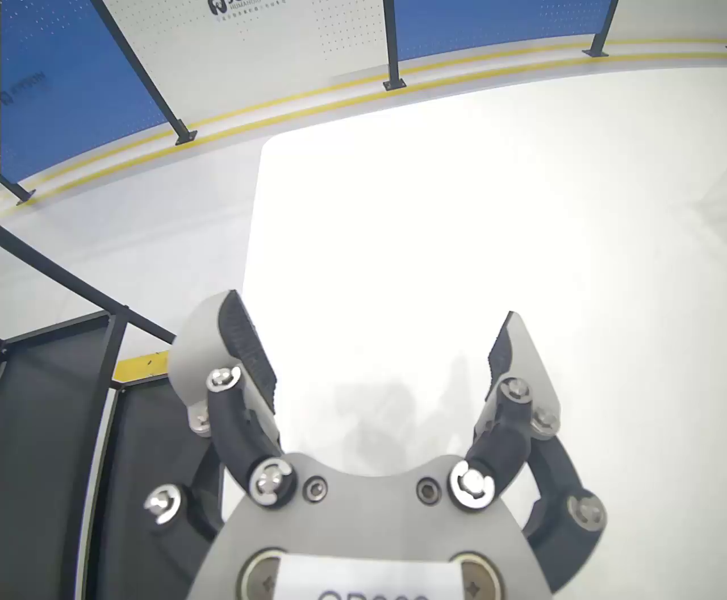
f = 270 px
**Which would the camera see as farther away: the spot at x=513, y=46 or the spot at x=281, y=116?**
The spot at x=513, y=46

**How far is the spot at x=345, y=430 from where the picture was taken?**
162 mm

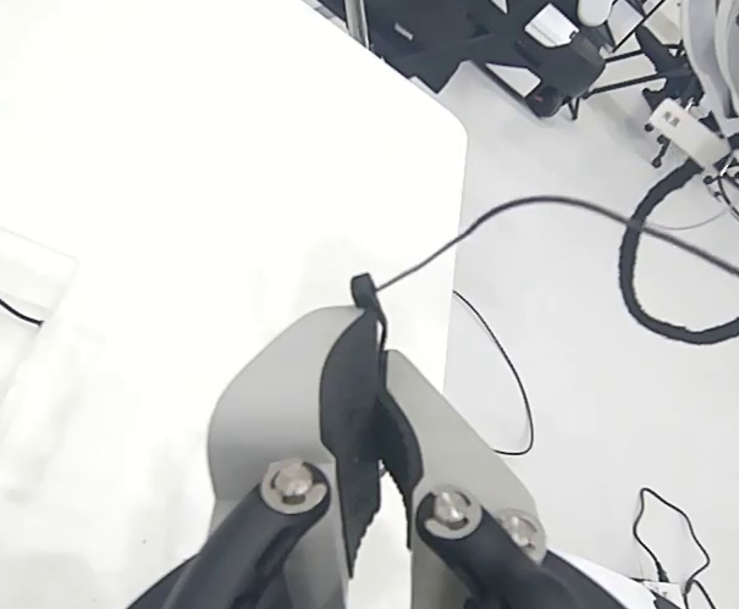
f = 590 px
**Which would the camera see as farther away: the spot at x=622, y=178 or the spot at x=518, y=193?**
The spot at x=622, y=178

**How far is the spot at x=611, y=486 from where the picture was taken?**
1605 mm

